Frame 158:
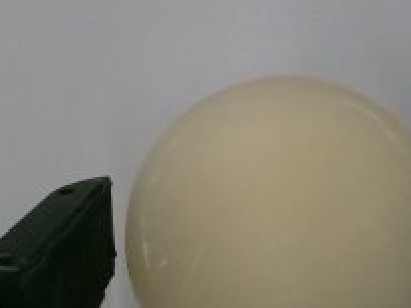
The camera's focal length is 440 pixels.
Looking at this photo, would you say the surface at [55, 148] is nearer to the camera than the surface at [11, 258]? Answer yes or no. No.
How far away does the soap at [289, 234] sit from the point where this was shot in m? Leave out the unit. 0.079
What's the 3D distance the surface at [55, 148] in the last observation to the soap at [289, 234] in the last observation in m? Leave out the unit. 0.082
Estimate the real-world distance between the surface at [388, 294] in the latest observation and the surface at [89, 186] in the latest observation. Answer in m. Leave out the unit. 0.060
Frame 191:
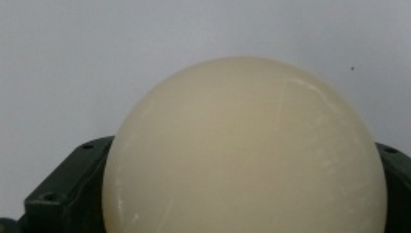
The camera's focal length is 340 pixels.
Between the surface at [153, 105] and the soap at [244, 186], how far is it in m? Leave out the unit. 0.027
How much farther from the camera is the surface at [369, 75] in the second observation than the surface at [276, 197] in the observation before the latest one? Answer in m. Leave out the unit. 0.036
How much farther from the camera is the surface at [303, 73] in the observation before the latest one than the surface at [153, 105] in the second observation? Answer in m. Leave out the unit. 0.050
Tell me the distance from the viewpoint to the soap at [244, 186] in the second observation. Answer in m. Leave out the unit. 0.069
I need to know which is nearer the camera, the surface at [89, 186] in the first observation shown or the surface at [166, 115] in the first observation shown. surface at [89, 186] in the first observation shown
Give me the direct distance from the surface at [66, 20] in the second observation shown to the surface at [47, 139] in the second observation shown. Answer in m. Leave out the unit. 0.046
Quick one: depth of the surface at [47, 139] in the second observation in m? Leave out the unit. 0.115
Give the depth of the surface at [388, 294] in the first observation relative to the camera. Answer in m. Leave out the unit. 0.075
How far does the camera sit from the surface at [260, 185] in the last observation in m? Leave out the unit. 0.069
